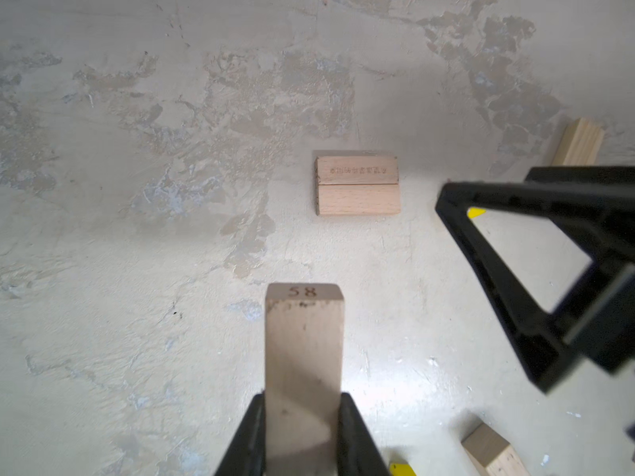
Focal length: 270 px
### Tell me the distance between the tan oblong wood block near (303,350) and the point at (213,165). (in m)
about 0.203 m

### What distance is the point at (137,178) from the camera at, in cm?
about 22.7 cm

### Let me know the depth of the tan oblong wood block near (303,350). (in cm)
about 8.3 cm

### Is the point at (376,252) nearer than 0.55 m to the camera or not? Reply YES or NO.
YES

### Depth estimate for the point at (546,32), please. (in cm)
about 30.1 cm

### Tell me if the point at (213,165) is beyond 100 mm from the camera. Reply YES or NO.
YES

